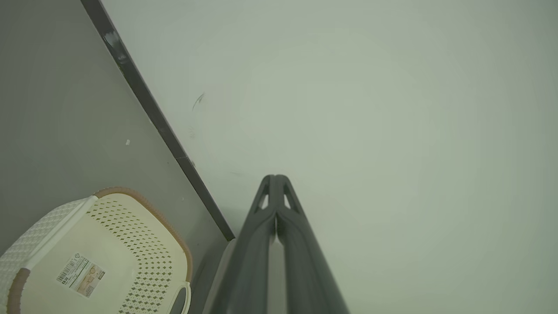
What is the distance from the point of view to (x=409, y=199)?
644 millimetres

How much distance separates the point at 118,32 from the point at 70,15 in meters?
0.09

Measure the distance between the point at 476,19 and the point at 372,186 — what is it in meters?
0.45

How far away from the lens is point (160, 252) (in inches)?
17.89

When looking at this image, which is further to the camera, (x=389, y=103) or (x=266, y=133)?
(x=266, y=133)

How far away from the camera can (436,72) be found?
1.429 feet

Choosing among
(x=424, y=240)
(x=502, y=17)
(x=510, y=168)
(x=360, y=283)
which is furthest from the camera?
(x=360, y=283)

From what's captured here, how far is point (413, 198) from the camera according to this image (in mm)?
640

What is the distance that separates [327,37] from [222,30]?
222 mm

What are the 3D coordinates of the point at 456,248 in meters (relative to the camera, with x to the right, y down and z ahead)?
(0.639, 0.343, 0.739)

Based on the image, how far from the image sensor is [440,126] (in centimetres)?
50.2

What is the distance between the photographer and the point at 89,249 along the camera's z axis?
0.39 metres

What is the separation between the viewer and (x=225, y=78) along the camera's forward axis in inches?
19.86

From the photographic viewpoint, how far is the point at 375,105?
0.50 metres

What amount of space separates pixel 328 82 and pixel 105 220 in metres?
0.54

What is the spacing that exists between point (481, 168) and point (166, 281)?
0.82m

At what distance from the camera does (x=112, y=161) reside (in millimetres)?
468

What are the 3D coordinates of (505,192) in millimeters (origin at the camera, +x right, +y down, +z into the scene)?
(640, 110, 568)

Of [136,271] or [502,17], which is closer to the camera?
[502,17]

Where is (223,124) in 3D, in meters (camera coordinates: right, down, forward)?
(-0.152, -0.077, 0.579)

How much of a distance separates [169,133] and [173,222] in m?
0.26

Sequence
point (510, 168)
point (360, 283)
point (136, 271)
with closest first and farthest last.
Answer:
point (136, 271) → point (510, 168) → point (360, 283)
